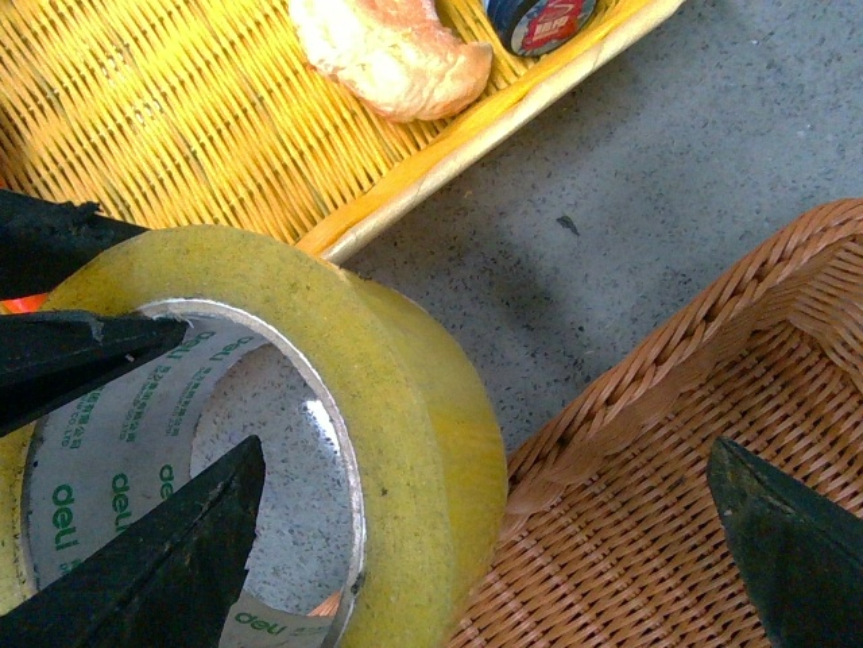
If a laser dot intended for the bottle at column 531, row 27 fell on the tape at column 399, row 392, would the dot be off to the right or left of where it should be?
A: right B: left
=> B: left
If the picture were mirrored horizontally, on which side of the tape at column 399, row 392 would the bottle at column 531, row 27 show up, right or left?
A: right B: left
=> B: left
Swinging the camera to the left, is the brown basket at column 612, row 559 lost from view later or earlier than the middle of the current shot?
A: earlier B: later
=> A: earlier
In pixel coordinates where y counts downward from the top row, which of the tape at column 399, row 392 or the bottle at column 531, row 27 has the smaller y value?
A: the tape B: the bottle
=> B: the bottle
